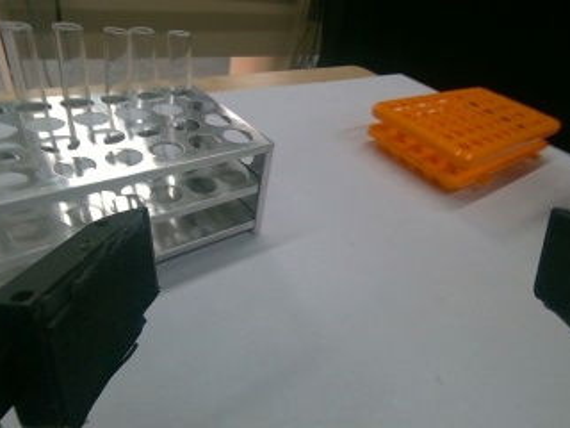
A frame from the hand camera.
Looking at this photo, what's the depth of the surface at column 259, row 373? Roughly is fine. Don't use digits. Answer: twenty centimetres
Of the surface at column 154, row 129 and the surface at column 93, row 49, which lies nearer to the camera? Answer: the surface at column 154, row 129
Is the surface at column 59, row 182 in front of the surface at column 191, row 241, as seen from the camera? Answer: yep
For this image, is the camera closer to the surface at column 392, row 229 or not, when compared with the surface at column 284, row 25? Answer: yep
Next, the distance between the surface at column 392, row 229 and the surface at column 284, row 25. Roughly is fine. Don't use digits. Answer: one hundred seventy-four centimetres
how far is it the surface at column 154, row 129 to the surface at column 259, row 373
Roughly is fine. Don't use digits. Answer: fifteen centimetres
